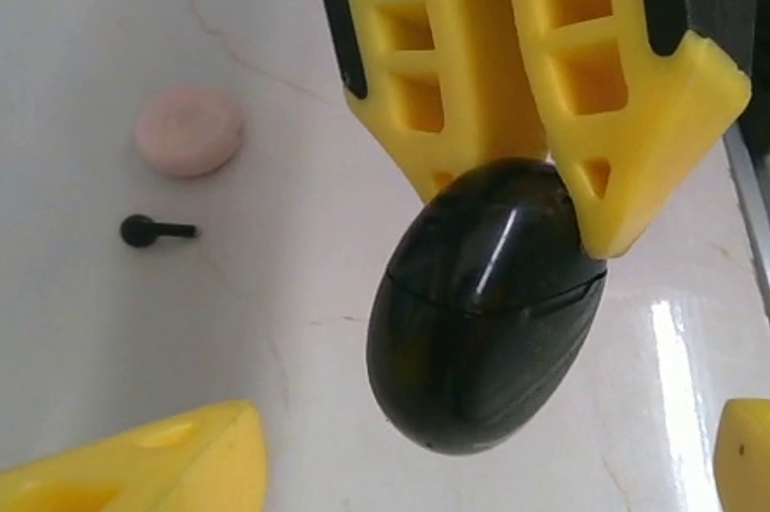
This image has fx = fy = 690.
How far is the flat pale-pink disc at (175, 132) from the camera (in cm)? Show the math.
True size ≈ 5.0 cm
Edges: (135, 132), (243, 132)
Apparent size = 243 - 135 = 108 px
Distance = focal length * true size / apparent size = 690 * 5.0 / 108 = 31.9 cm
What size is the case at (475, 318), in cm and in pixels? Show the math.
True size ≈ 4.4 cm
Edges: (402, 432), (563, 183)
Apparent size = sqrt((563 - 402)^2 + (432 - 183)^2) = 297 px
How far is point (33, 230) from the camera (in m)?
0.316
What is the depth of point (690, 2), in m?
0.089
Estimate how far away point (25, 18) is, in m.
0.383
